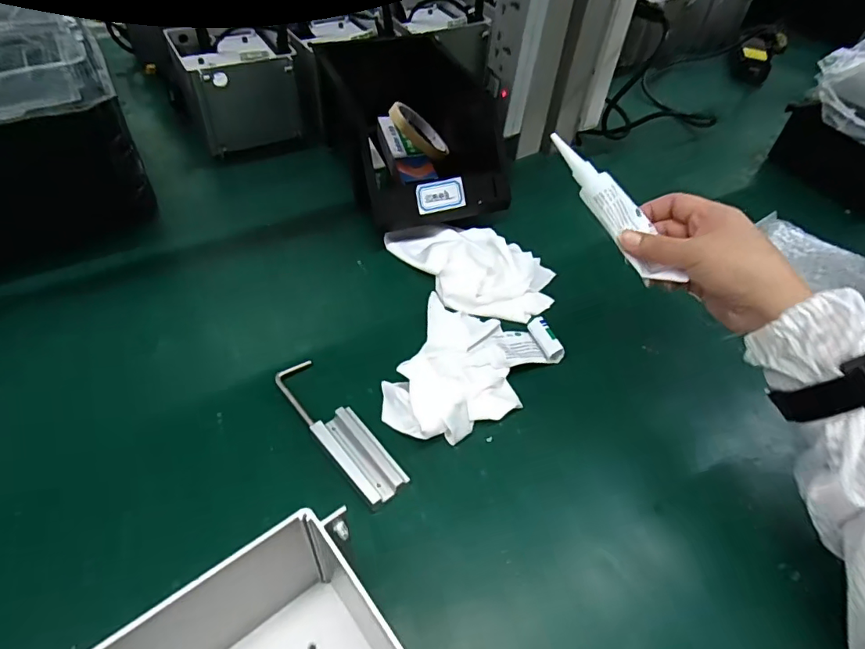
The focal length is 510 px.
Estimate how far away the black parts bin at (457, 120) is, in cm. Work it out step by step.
Endpoints: (398, 35), (427, 224)
Physical span: about 22.5 cm
Span in the image = sqrt((427 - 398)^2 + (224 - 35)^2) = 191 px
Depth = focal length * physical span / span in the image = 510 * 22.5 / 191 = 60.1 cm
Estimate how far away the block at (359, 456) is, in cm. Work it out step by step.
Endpoints: (318, 420), (385, 502)
Physical span: about 7.9 cm
Span in the image = sqrt((385 - 318)^2 + (502 - 420)^2) = 106 px
Depth = focal length * physical span / span in the image = 510 * 7.9 / 106 = 38.0 cm
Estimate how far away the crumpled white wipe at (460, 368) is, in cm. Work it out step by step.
Endpoints: (431, 292), (430, 438)
Physical span: about 12.6 cm
Span in the image = sqrt((431 - 430)^2 + (438 - 292)^2) = 146 px
Depth = focal length * physical span / span in the image = 510 * 12.6 / 146 = 44.0 cm
